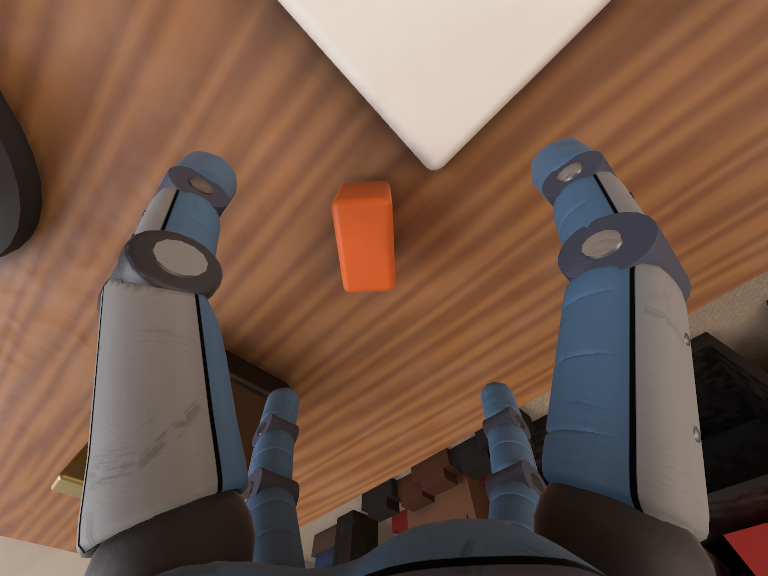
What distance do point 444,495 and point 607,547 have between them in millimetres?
1904

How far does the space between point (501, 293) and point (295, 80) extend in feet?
0.567

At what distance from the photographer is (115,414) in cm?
4.2

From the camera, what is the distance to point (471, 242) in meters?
0.184

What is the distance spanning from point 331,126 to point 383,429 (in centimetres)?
25.9

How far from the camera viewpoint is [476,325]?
219 mm

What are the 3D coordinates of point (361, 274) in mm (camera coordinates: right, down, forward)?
(-11, -7, 150)

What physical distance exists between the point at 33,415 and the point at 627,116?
502 millimetres

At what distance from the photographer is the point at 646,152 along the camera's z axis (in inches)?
6.22

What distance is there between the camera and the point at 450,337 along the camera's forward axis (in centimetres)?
22.5

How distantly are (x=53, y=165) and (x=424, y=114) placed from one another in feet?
0.651

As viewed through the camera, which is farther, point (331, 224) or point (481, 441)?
point (481, 441)

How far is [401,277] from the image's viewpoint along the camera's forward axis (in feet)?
0.646

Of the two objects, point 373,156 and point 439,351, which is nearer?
point 373,156

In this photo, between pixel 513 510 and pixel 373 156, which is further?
pixel 373 156

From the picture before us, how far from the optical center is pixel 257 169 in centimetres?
16.1

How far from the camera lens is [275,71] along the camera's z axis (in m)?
0.138

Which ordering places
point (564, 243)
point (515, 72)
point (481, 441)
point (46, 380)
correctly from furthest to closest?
point (481, 441) → point (46, 380) → point (515, 72) → point (564, 243)

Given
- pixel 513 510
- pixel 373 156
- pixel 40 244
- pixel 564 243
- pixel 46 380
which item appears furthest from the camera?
pixel 46 380

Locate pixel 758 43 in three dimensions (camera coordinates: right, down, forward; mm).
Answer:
(171, -112, 134)

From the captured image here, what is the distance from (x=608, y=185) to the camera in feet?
0.230

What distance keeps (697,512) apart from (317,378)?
236 millimetres

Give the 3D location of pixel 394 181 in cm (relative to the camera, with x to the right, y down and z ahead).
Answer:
(0.6, -6.0, 16.5)
